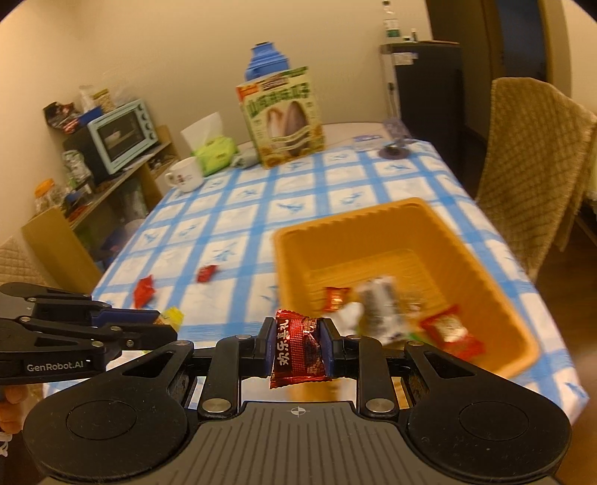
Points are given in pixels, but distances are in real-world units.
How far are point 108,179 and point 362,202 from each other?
1202 millimetres

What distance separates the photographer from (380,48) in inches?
38.80

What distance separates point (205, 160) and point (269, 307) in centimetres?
61.9

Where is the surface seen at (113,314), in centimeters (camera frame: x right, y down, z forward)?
(-13.5, 4.1, 17.1)

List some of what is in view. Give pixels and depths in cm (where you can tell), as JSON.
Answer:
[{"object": "red candy", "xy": [298, 349], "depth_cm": 12.9}, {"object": "draped chair", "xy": [530, 164]}]

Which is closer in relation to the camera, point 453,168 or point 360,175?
point 360,175

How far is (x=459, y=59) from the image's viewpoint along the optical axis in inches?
29.05

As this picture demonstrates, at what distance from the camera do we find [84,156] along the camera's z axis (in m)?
0.985

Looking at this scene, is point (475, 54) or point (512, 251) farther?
point (475, 54)

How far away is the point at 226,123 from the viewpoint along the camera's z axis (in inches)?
53.12

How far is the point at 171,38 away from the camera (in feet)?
3.293

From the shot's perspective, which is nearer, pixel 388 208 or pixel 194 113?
pixel 388 208

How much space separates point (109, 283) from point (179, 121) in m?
1.202

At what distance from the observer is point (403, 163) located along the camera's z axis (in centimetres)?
59.2

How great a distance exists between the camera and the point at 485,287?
0.753 feet

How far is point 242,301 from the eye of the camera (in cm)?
37.8

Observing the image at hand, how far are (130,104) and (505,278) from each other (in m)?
1.664

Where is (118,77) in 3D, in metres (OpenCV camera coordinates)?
(-1.027, -1.039, 1.103)
